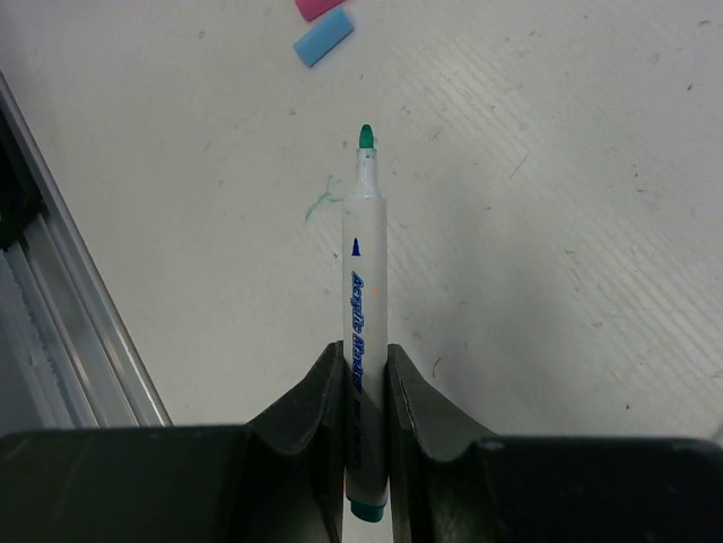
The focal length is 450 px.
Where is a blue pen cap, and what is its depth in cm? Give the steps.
Position in the image: (334, 27)
Opposite edges: (315, 26), (333, 46)
Apparent size = √((333 - 315)² + (46 - 26)²) = 27 px
Physical size ≈ 1.3 cm
Depth = focal length · physical size / apparent size = 450 · 1.3 / 27 = 21.7 cm
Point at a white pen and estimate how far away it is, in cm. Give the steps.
Position in the image: (365, 206)
Opposite edges: (343, 322), (386, 322)
Apparent size = 386 - 343 = 43 px
Physical size ≈ 1.2 cm
Depth = focal length · physical size / apparent size = 450 · 1.2 / 43 = 12.6 cm
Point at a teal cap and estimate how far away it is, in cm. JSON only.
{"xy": [369, 514], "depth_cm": 11.8}
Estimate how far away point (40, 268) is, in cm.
30.2
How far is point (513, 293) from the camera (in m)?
0.18
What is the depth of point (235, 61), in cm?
24.6
